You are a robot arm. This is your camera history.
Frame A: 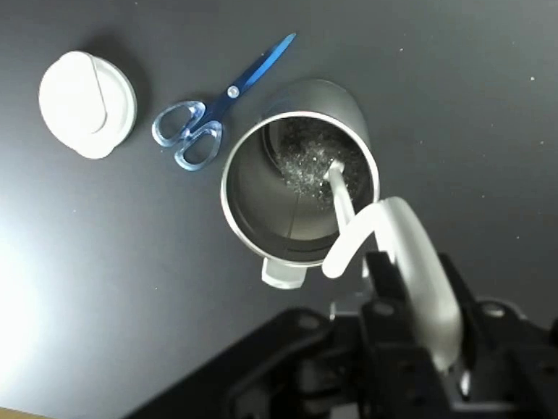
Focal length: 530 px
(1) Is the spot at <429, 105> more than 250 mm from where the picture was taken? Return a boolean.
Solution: True
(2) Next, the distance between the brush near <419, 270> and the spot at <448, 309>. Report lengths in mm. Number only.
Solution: 17
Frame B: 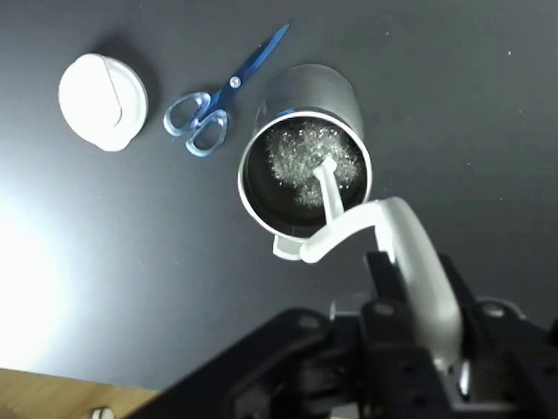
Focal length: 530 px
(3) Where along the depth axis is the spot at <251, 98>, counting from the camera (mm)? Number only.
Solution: 552
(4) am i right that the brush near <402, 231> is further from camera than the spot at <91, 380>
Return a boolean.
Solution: False
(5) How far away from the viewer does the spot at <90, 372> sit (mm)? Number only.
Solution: 705
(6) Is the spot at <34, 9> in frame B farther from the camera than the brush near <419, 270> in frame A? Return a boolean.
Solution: True
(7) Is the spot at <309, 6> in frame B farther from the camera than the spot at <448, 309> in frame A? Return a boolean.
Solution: True
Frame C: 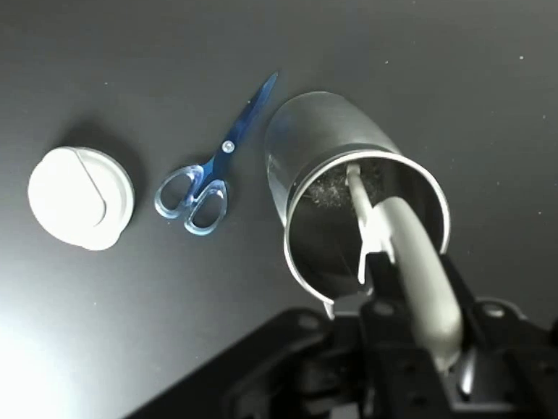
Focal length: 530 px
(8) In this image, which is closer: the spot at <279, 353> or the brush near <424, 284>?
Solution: spot at <279, 353>
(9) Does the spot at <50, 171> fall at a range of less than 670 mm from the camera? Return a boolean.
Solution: True
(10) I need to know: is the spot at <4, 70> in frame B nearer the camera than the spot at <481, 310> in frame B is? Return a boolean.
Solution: False
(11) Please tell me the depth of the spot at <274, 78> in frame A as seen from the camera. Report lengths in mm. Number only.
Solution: 494
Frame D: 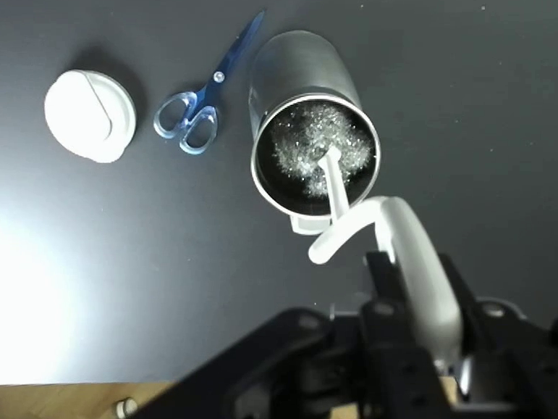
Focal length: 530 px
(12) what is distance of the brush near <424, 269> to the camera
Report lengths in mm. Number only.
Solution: 142
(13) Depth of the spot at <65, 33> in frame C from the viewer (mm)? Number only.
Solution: 446
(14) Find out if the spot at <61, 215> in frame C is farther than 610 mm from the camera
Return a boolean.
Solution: False
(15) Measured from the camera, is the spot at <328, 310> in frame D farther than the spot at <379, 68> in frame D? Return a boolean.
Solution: True
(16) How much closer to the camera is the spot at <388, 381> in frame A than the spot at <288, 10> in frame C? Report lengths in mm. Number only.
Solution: 355
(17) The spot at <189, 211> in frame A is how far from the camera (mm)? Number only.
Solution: 541
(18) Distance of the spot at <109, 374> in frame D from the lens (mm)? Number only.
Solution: 725
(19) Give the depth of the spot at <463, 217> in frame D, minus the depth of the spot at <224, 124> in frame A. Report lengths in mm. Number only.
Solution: 121
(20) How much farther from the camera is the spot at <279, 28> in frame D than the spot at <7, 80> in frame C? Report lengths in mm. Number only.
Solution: 73
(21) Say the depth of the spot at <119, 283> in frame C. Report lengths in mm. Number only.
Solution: 519
